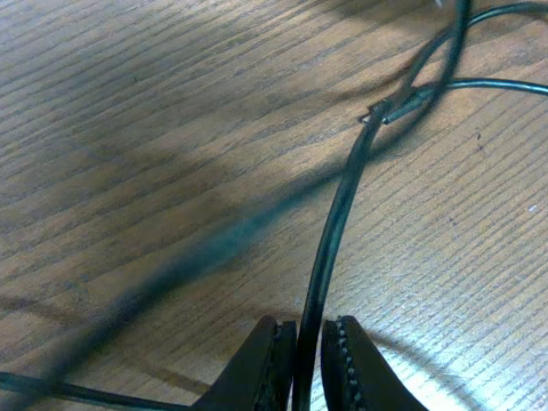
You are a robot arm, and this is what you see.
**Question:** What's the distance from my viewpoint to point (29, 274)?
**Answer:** It's roughly 16.4 cm from the lens.

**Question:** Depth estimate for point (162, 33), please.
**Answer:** Approximately 18.6 cm.

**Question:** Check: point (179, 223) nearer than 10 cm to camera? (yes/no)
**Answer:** no

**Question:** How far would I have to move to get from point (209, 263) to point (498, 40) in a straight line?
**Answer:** It's about 18.0 cm.

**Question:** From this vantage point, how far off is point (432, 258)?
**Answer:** 15.7 cm or so.

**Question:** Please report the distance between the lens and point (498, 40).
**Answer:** Maybe 17.9 cm.

